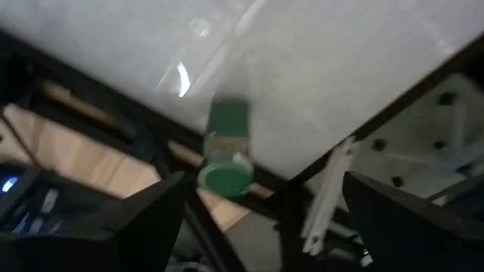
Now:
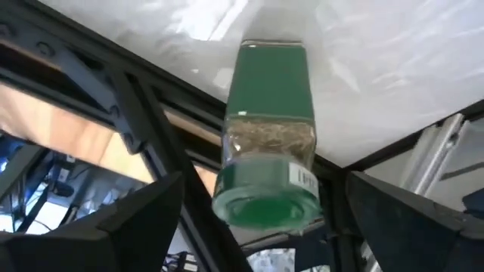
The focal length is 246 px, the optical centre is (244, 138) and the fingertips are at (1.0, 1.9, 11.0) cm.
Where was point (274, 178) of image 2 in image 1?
[228, 160]
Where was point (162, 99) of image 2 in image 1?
[167, 135]
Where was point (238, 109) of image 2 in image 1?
[212, 130]
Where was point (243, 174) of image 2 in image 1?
[212, 159]
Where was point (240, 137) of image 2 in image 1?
[211, 144]
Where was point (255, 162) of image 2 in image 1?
[219, 153]
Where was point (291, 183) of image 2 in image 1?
[235, 164]
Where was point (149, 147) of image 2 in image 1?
[159, 158]
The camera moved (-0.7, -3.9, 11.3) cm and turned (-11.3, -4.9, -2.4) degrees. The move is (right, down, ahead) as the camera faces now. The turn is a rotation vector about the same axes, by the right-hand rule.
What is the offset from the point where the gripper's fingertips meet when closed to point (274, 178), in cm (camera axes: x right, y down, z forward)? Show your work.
In image 1: (228, 160)
Lens distortion: small
Corrected for the turn = (228, 160) rotated by (11.3, 4.9, 2.4) degrees = (249, 111)
Shift in y = 111 − 178 = -67 px
Pixels from centre = 111 − 138 = -27 px
Depth = (focal length × move down − pixels from centre × move ahead) ÷ shift = (246 × (-3.9) − (-27) × 11.3) ÷ (-67) = (-959.4 − (-305.1)) ÷ (-67) = -654.3 ÷ (-67) = 9.8 cm
Right of the camera = (x − centre x) × depth ÷ focal length = (274 − 244) × 9.8 ÷ 246 = 1.2 cm
Down from the camera = (y − centre y) × depth ÷ focal length = (178 − 138) × 9.8 ÷ 246 = 1.6 cm
Offset = (right, down, depth) − fingertips = (1.2, 1.6, 9.8) − (1.0, 1.9, 11.0) = (0.2, -0.3, -1.2) cm
If I closed now, would that point be between the fingertips? yes
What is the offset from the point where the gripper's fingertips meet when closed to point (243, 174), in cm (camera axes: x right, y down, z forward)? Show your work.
In image 1: (212, 159)
Lens distortion: small
Corrected for the turn = (212, 159) rotated by (11.3, 4.9, 2.4) degrees = (233, 109)
Shift in y = 109 − 174 = -65 px
Pixels from centre = 109 − 138 = -29 px
Depth = (focal length × move down − pixels from centre × move ahead) ÷ shift = (246 × (-3.9) − (-29) × 11.3) ÷ (-65) = (-959.4 − (-327.7)) ÷ (-65) = -631.7 ÷ (-65) = 9.7 cm
Right of the camera = (x − centre x) × depth ÷ focal length = (243 − 244) × 9.7 ÷ 246 = 0.0 cm
Down from the camera = (y − centre y) × depth ÷ focal length = (174 − 138) × 9.7 ÷ 246 = 1.4 cm
Offset = (right, down, depth) − fingertips = (0.0, 1.4, 9.7) − (1.0, 1.9, 11.0) = (-1.0, -0.5, -1.3) cm
If I closed now, would that point be between the fingertips? yes
